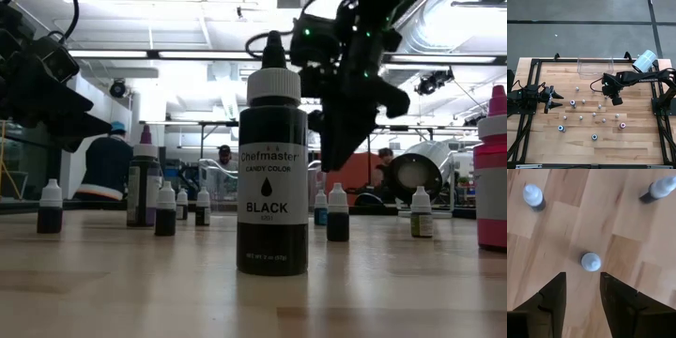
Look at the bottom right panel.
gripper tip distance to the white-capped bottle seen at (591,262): 3.7 centimetres
